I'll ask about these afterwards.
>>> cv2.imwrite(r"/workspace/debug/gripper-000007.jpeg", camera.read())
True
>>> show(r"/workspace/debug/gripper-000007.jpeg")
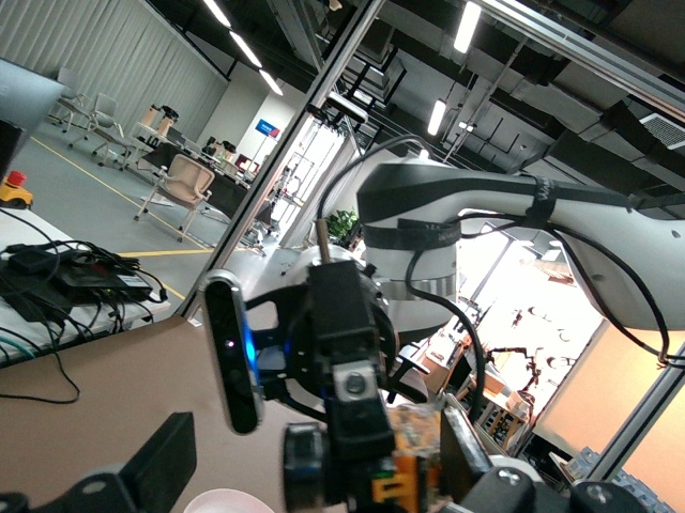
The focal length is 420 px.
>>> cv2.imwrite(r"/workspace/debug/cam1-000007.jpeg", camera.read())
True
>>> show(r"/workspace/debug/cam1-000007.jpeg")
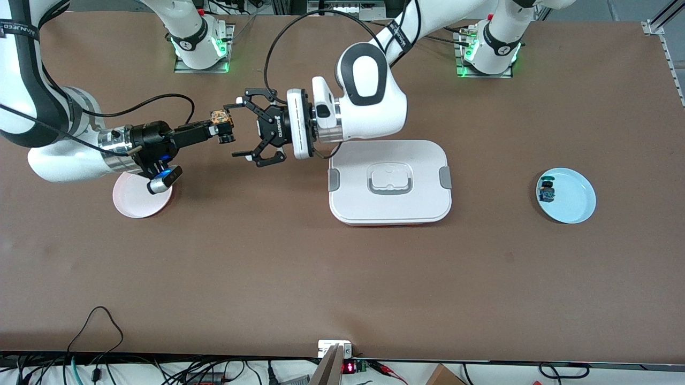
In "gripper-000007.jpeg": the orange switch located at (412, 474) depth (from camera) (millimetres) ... 182
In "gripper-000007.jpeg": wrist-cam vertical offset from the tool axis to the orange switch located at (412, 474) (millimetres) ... down by 33
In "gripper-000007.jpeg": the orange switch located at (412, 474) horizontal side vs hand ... right
